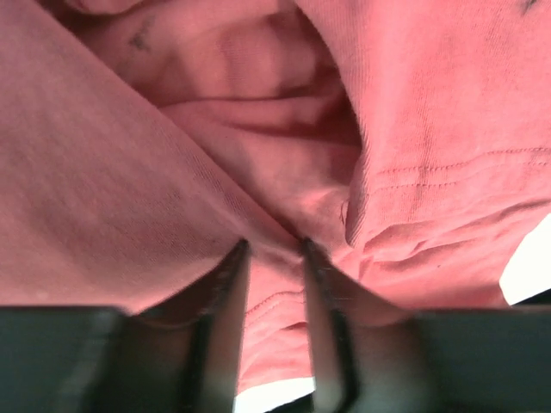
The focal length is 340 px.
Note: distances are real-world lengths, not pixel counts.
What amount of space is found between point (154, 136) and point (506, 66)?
0.12m

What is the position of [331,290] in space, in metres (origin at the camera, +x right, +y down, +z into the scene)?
(0.014, 0.022, 0.091)

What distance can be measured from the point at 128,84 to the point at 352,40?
63mm

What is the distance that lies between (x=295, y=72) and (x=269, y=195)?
0.04 meters

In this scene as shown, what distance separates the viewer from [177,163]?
107mm

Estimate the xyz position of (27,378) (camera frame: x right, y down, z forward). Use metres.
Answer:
(-0.023, 0.015, 0.031)

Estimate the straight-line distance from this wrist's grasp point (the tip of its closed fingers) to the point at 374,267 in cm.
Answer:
6.1

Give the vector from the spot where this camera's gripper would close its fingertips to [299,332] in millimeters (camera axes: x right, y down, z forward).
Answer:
(14, 55, 47)

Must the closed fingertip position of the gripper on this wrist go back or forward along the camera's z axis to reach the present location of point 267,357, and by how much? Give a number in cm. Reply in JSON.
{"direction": "forward", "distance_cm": 5.8}

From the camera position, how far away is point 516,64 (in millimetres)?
114

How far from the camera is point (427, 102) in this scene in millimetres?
115

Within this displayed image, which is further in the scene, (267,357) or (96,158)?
(267,357)

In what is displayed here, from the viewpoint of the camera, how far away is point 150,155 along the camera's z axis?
0.343 feet

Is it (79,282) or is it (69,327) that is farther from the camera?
(79,282)

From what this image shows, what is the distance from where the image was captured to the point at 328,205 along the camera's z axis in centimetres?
13.6

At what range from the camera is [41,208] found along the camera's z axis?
0.355 feet

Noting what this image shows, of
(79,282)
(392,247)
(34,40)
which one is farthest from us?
(392,247)

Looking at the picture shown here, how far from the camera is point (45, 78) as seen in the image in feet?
0.28

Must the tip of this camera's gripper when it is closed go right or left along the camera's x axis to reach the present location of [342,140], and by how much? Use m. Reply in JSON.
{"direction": "right", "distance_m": 0.025}

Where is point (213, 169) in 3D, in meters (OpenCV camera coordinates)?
(-0.022, -0.013, 0.111)

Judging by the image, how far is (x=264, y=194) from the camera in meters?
0.12

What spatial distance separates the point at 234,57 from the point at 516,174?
0.419 feet

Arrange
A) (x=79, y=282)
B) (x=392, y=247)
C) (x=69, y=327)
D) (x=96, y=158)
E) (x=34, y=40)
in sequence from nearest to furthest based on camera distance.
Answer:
(x=69, y=327) → (x=34, y=40) → (x=96, y=158) → (x=79, y=282) → (x=392, y=247)

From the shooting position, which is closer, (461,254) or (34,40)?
(34,40)

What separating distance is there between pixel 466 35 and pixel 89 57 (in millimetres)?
110

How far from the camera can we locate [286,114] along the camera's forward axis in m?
0.11
